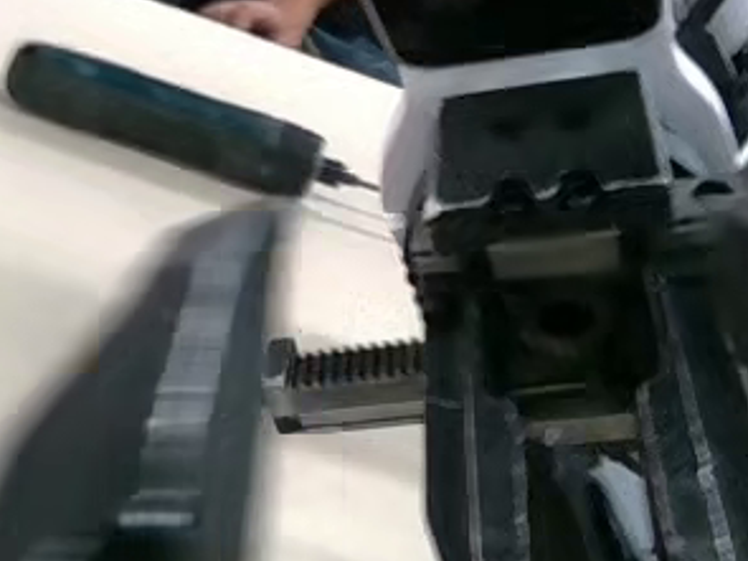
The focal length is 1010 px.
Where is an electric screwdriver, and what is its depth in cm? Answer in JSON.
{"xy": [252, 151], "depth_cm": 52.8}
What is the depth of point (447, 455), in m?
0.137
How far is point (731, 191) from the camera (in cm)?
15.4
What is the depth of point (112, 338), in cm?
7.6
